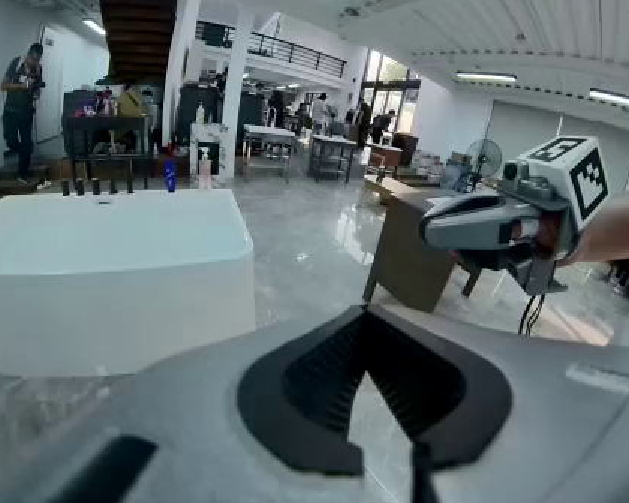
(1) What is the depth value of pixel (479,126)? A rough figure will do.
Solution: 13 ft.
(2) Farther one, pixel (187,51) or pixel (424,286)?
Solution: Pixel (187,51).
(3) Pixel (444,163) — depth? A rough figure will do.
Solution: 17 ft.
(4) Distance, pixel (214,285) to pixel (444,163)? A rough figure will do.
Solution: 20 ft.
